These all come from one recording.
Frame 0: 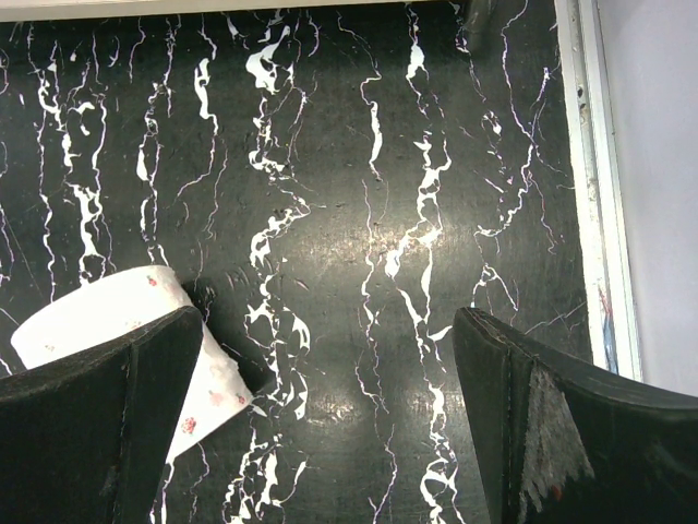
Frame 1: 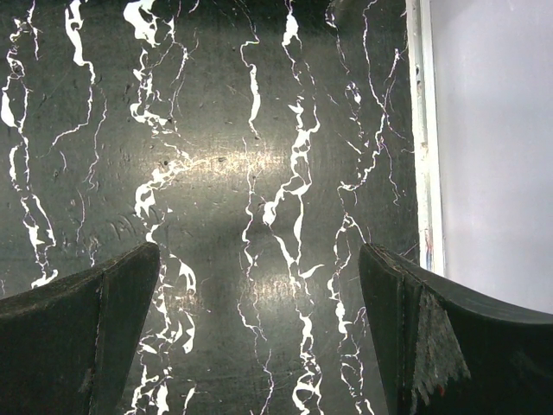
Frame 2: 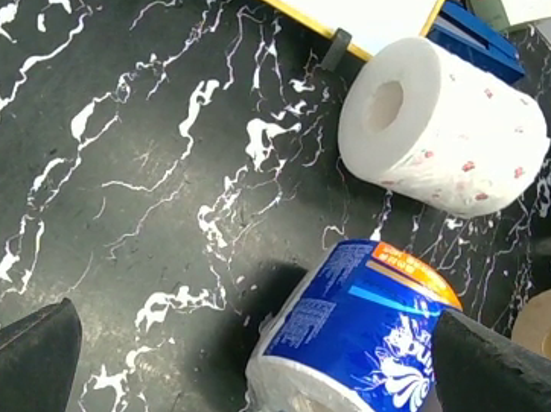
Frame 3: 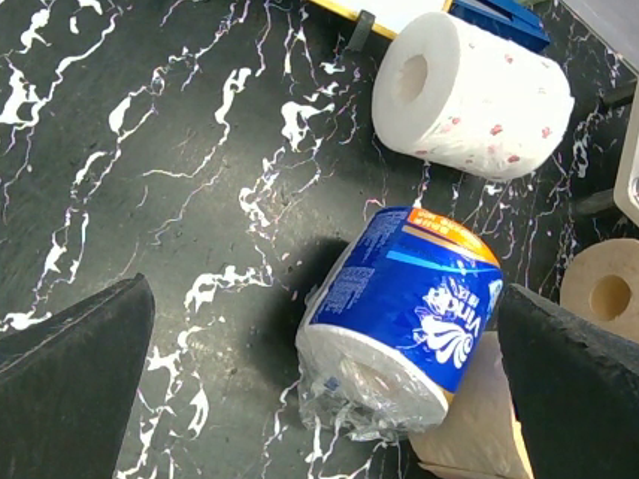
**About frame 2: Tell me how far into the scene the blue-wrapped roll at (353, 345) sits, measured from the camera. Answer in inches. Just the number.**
13.0

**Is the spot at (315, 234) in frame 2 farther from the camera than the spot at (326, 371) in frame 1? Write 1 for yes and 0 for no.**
1

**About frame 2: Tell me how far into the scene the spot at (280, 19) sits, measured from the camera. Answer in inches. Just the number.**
18.6

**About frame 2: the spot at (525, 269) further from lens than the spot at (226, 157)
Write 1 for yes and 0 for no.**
1

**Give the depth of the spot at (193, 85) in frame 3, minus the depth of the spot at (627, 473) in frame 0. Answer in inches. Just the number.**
13.5

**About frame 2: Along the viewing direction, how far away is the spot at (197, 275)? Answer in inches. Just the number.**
15.3

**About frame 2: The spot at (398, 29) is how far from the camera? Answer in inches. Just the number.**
18.9

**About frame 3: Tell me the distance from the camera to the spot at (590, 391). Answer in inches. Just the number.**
3.7

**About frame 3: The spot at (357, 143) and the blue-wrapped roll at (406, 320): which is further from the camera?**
spot at (357, 143)

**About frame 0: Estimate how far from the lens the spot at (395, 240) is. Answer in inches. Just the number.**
13.1

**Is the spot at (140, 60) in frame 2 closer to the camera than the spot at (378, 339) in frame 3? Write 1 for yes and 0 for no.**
0

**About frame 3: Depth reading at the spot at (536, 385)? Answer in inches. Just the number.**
4.7

